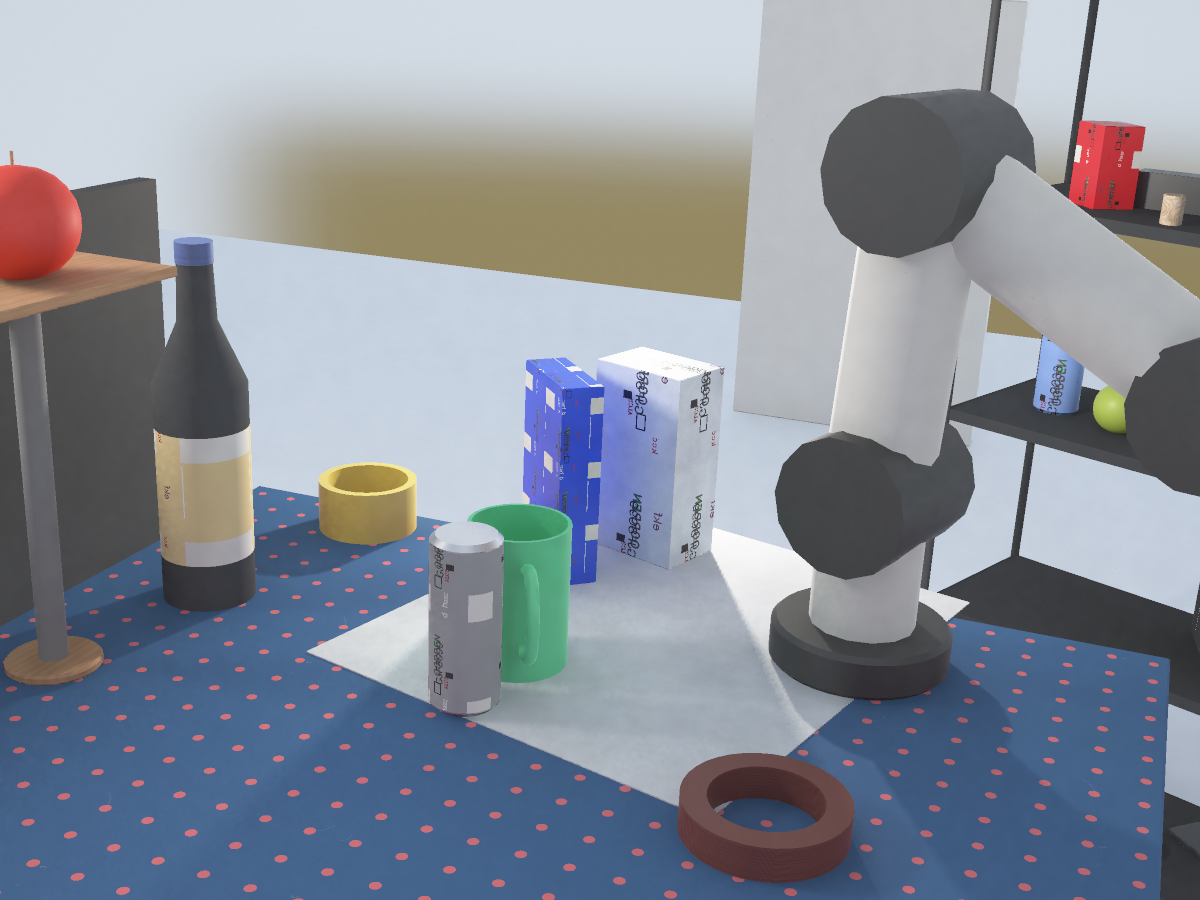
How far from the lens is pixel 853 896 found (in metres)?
0.878

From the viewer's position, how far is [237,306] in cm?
538.4

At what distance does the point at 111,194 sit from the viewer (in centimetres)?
138.5

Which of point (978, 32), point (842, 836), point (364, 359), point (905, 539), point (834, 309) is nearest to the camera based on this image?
point (842, 836)

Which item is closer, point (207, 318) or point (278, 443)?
point (207, 318)

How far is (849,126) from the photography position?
1006 mm

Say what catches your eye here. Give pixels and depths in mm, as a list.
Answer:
- bottle (202, 449): 1164 mm

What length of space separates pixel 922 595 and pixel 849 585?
8.27 inches

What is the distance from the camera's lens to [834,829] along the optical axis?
900mm

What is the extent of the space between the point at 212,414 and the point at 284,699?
0.238 m

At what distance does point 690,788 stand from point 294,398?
355.8 centimetres

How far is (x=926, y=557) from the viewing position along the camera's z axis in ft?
7.574

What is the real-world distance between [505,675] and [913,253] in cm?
43.2

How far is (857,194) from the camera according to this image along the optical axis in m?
1.014

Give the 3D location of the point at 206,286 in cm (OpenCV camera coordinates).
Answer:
(-30.8, -12.8, 114.9)

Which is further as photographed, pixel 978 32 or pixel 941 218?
pixel 978 32

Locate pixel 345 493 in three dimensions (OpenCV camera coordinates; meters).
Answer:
(-0.233, 0.040, 1.346)

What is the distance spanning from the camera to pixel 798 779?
0.960m
